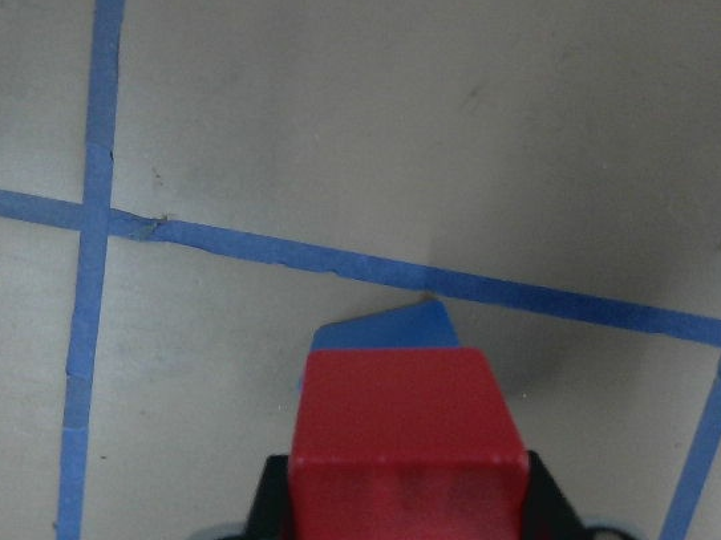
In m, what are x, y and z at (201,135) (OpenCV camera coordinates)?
(-0.055, -0.046, 0.212)

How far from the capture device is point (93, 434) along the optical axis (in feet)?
0.788

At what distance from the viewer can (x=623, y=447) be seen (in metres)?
0.235

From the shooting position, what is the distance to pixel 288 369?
231 millimetres

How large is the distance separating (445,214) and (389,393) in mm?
89

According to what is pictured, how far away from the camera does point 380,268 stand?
0.725 feet

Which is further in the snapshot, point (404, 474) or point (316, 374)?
point (316, 374)

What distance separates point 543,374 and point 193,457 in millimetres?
138

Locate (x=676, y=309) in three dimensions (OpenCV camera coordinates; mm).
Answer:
(113, 14, 222)

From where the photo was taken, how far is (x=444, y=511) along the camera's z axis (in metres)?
0.127

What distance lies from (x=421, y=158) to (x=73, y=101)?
0.121 meters

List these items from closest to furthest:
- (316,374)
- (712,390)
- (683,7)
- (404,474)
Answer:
1. (404,474)
2. (316,374)
3. (683,7)
4. (712,390)

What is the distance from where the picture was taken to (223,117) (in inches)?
8.29

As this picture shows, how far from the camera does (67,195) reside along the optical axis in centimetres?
21.8

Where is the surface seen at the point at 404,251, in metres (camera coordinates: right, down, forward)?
(0.016, -0.007, 0.220)

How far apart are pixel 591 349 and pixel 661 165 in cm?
6.9

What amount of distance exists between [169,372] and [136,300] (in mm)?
30

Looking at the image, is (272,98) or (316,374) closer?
(316,374)

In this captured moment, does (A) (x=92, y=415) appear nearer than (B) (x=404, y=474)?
No

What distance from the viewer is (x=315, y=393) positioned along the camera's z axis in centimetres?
14.7

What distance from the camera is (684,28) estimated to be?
20.0 centimetres

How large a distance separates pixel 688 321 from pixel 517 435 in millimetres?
127

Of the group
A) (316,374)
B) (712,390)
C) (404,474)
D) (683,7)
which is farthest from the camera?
(712,390)
